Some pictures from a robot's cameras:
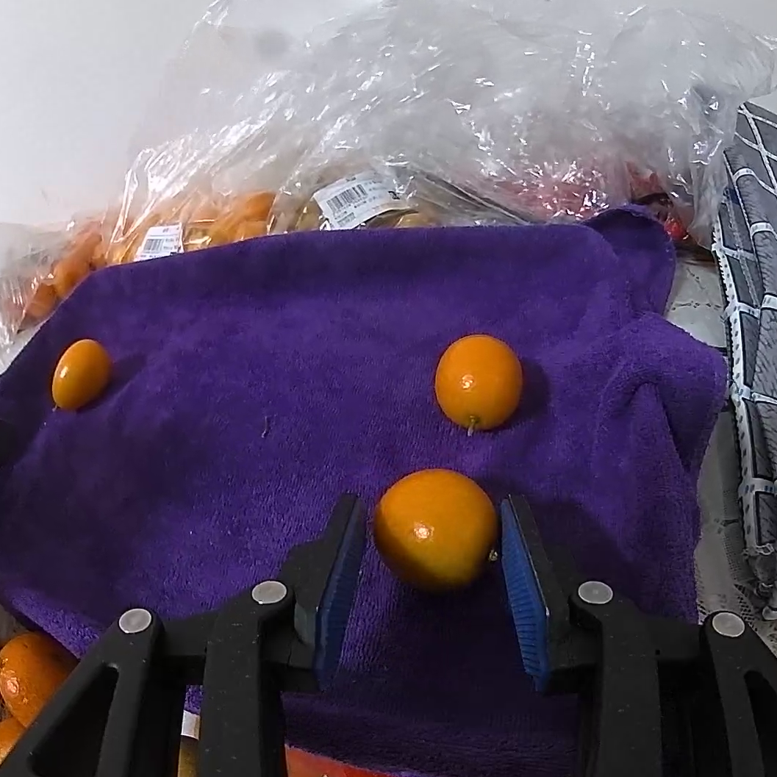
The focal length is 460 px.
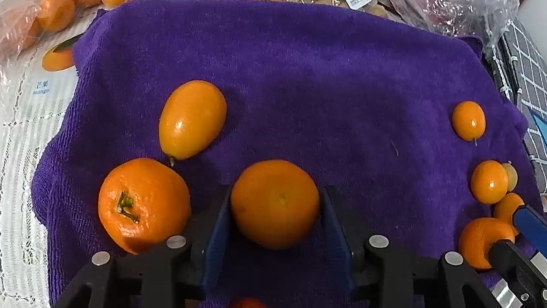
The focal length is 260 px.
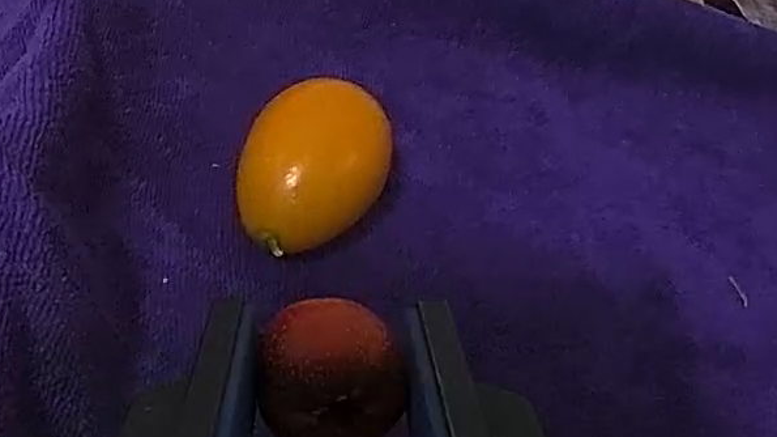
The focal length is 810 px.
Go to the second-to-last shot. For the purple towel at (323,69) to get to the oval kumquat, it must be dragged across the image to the left.
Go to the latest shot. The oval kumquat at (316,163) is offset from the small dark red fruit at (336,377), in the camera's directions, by 0.4 cm left, 2.6 cm up and 6.1 cm forward.
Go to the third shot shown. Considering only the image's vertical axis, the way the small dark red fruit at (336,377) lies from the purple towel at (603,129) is down.
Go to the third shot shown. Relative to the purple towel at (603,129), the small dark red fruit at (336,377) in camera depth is closer.
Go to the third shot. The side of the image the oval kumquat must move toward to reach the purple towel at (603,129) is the right.
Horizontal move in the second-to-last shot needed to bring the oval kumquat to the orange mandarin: right.
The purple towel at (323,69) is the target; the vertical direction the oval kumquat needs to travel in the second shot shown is up.
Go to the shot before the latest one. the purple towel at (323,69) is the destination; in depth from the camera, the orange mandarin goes farther
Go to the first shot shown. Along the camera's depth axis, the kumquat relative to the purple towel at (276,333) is closer.
